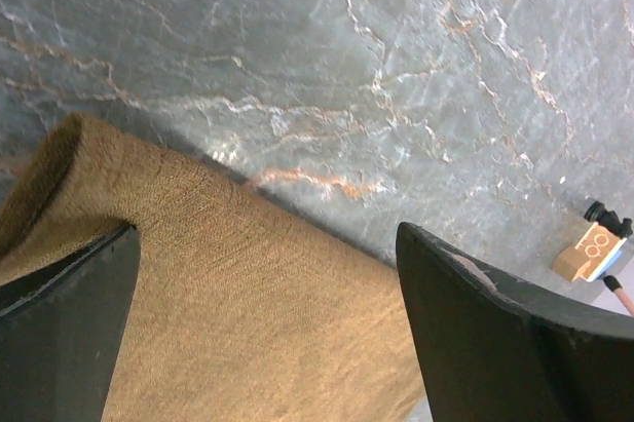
What's the camera depth reading for the plain brown soft-cloth napkin seen at [268, 339], in meters?

0.239

